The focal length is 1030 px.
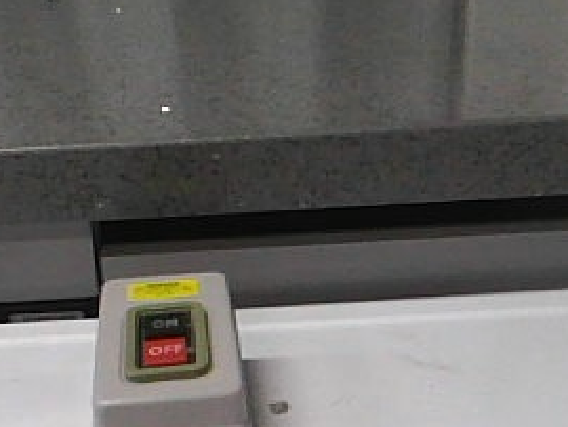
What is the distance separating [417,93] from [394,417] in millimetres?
179

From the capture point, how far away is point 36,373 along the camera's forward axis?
1.565 ft

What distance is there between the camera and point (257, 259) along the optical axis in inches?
20.80

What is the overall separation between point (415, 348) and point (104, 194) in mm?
164

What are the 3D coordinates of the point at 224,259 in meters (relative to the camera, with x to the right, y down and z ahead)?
(-0.030, 0.024, 0.527)

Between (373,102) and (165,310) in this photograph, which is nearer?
(165,310)

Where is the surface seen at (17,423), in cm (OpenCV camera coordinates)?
(-11.6, 9.2, 43.9)

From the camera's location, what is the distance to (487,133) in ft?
1.62

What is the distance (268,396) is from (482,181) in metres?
0.15

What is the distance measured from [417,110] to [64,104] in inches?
7.22

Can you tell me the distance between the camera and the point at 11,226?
1.620 feet

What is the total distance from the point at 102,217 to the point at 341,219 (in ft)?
0.40

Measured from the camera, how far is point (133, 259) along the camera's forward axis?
1.715ft

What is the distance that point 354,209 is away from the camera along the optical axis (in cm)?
53.2

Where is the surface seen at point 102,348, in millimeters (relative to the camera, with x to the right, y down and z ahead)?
(-72, 53, 402)

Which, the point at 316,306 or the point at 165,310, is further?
the point at 316,306

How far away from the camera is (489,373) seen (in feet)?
1.55

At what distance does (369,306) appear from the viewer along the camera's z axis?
1.746 ft

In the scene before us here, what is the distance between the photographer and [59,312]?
531 mm

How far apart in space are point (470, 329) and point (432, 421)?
3.20 inches
